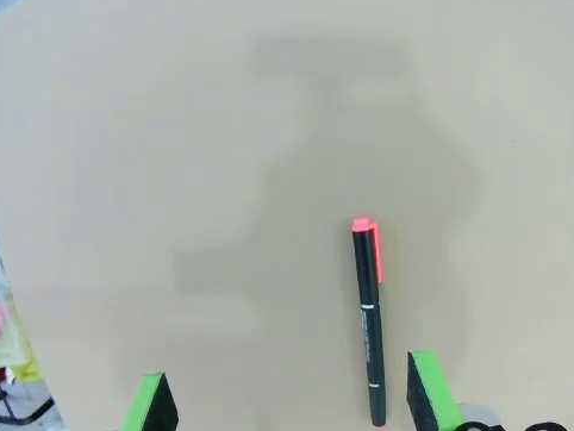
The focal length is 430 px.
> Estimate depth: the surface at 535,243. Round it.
22 centimetres
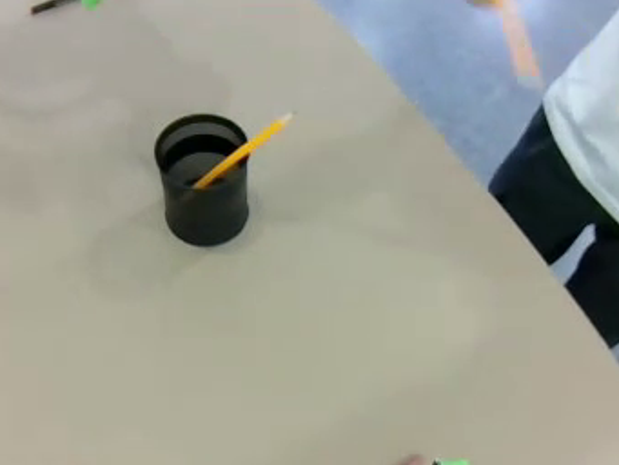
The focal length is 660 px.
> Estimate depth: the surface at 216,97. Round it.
72 centimetres
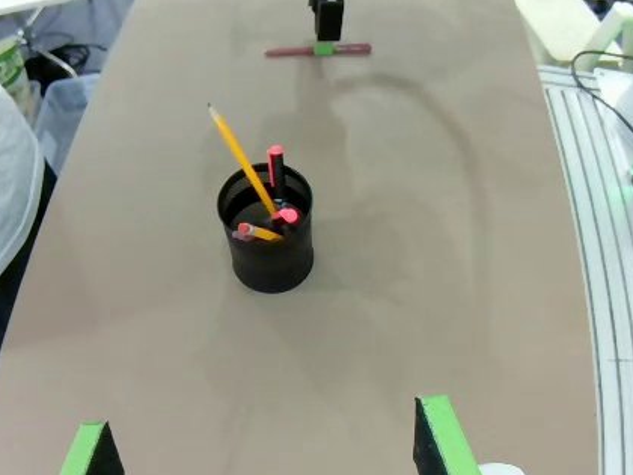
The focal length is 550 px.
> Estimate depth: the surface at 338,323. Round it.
51 centimetres
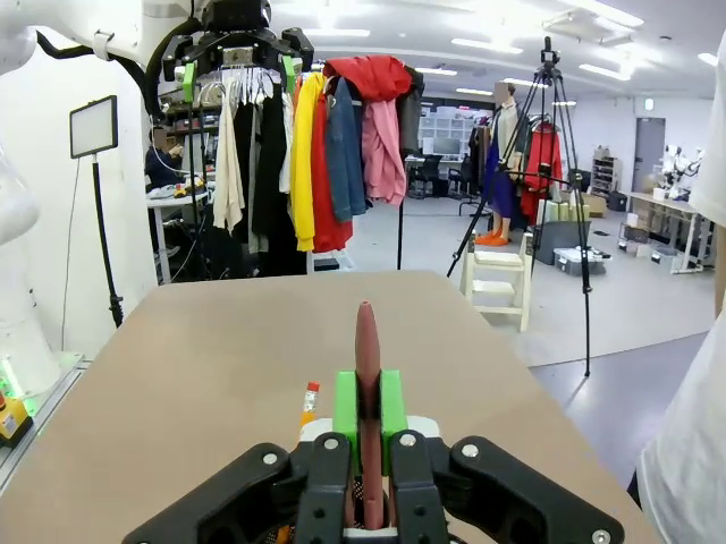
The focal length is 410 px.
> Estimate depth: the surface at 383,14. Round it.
414 centimetres
